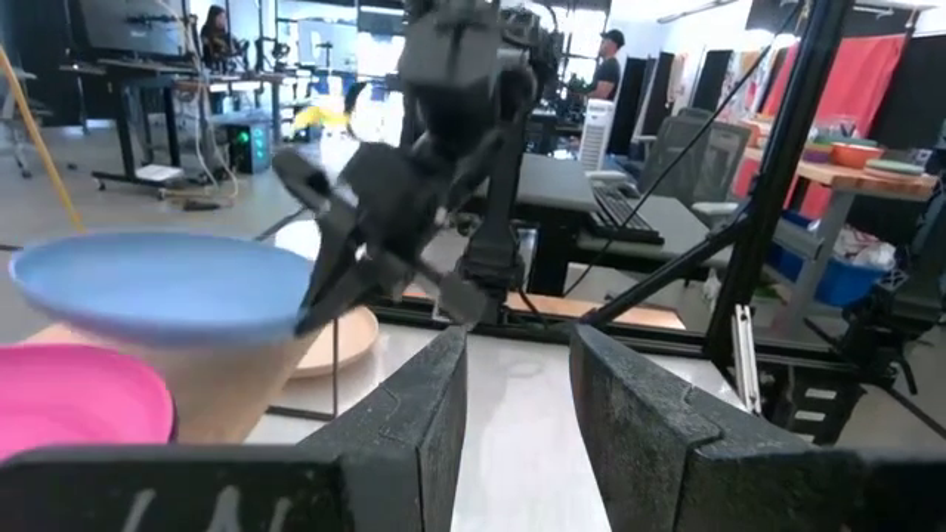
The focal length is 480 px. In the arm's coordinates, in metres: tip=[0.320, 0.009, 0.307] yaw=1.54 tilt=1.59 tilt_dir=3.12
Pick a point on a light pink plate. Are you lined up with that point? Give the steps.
Light pink plate: pixel (83, 396)
Going straight down, the gripper lands: below the image
Offset right in the image ≈ -0.211 m
Offset up in the image ≈ 0.120 m
Image right, in the arm's axes = (cos(yaw), sin(yaw)) = (cos(1.54), sin(1.54)) = (0.031, 1.000)
Image up, in the arm's axes = (-sin(yaw), cos(yaw)) = (-1.000, 0.031)
Move = offset right * image right + offset up * image up = -0.211 * (0.031, 1.000) + 0.120 * (-1.000, 0.031) = (-0.127, -0.207) m
Target = tip + move = (0.320, 0.009) + (-0.127, -0.207) = (0.193, -0.198) m
Length of the move = sqrt((-0.127)^2 + (-0.207)^2) = 0.243 m
Lined up (within 0.02 m)? 0.243 >= 0.02, so no
